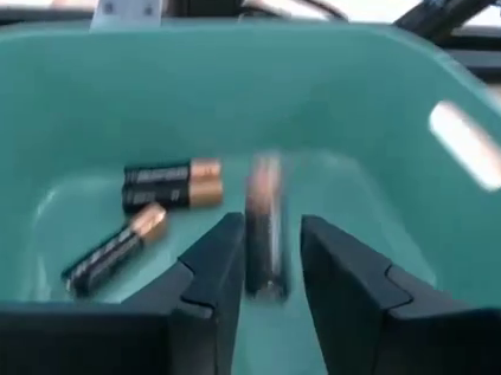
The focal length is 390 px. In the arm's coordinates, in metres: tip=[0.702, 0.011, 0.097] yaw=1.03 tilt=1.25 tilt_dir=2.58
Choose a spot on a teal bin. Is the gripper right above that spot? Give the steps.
Teal bin: at (57, 102)
Going straight down, the gripper lands at: (256, 344)
Gap right in the picture ≈ -0.089 m
Gap up in the picture ≈ 0.075 m
Picture right, in the arm's axes = (cos(yaw), sin(yaw)) = (cos(1.03), sin(1.03)) = (0.515, 0.857)
Picture up, in the arm's axes = (-sin(yaw), cos(yaw)) = (-0.857, 0.515)
Move = gap right × picture right + gap up × picture up = -0.089 × (0.515, 0.857) + 0.075 × (-0.857, 0.515) = (-0.110, -0.038) m
Goal = tip + move = (0.702, 0.011) + (-0.110, -0.038) = (0.592, -0.027) m
Distance to move = √((-0.110)² + (-0.038)²) = 0.116 m
Lined up (within 0.02 m)? 0.116 ≥ 0.02, so no
